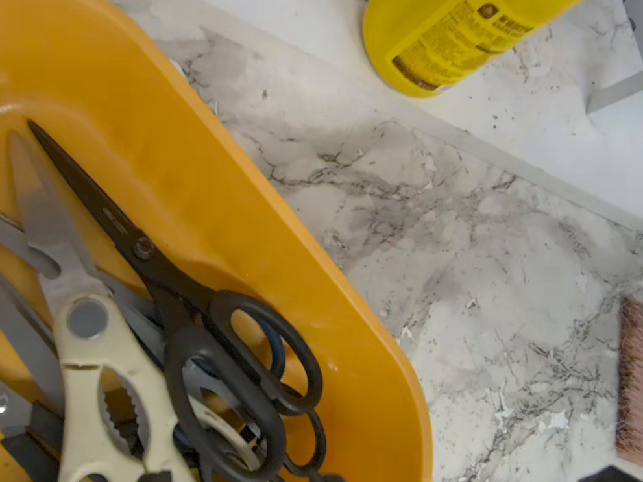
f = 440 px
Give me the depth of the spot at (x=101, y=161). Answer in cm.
It's roughly 19.0 centimetres from the lens.
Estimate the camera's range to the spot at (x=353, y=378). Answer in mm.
Approximately 198 millimetres.
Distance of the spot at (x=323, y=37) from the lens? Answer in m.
Close to 0.270 metres.
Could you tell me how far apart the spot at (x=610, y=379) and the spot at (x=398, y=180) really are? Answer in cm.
Close to 23.2 centimetres.
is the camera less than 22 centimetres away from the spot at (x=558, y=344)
no
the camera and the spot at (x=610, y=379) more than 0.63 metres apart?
no
